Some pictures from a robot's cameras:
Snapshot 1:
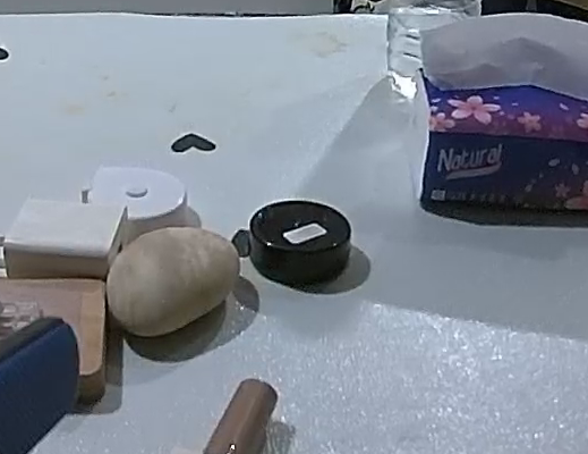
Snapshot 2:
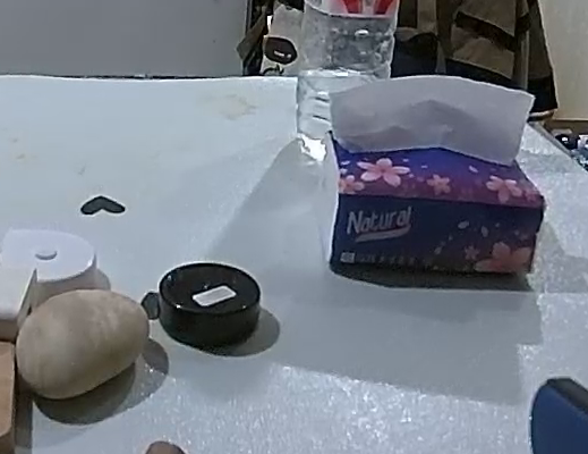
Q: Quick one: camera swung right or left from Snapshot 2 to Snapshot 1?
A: left
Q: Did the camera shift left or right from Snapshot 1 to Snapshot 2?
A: right
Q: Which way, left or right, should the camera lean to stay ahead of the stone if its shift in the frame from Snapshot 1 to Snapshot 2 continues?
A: left
